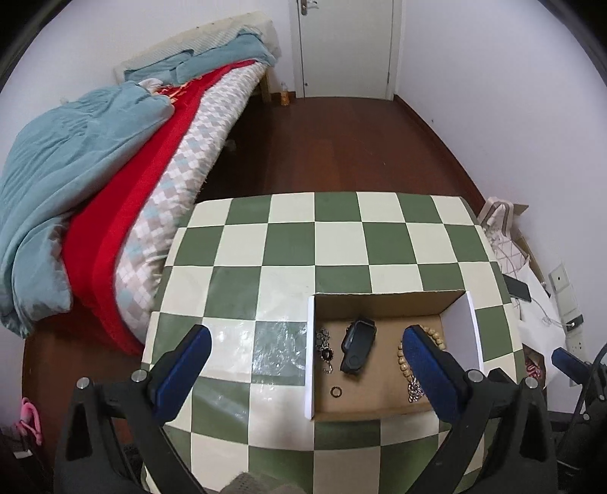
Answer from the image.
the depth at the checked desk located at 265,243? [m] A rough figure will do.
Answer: Roughly 0.35 m.
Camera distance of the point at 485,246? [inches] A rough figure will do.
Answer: Close to 13 in.
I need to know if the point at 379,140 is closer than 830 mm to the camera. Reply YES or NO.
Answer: NO
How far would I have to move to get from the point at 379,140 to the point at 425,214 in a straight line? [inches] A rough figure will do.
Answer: My estimate is 47 in.
